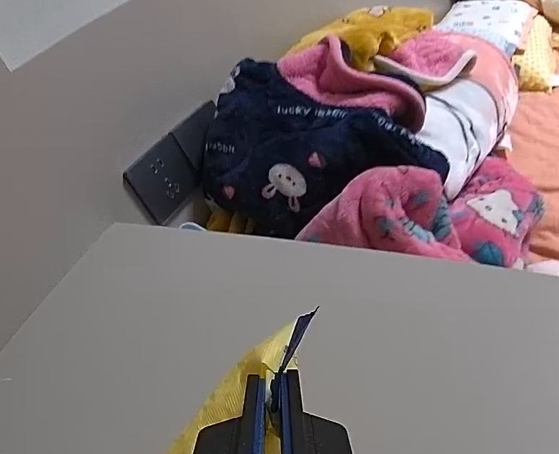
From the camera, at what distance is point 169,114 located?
55.7 cm

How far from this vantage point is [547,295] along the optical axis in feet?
0.68

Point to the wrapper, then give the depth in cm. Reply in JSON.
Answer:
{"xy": [220, 405], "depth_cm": 12.9}

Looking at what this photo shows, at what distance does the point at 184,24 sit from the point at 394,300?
0.49 m

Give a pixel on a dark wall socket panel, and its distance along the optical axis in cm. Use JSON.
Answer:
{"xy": [164, 173], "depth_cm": 55.0}

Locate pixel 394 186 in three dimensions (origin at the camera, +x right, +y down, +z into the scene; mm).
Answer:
(101, -37, 382)

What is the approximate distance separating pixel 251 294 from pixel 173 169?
11.94 inches

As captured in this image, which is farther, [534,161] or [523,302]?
[534,161]

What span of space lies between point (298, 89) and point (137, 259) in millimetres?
266

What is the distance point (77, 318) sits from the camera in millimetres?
378

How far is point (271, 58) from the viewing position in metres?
0.69

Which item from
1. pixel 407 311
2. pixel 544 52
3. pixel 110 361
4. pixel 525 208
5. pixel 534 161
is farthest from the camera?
pixel 544 52

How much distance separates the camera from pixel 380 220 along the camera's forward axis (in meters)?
0.36

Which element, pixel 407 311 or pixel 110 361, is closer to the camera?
pixel 407 311

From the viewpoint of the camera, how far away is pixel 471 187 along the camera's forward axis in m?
0.60

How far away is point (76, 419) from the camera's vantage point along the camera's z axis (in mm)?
276

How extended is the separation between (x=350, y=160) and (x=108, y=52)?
31.2 cm

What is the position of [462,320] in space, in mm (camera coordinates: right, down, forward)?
(99, 48, 221)

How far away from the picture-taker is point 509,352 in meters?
0.19
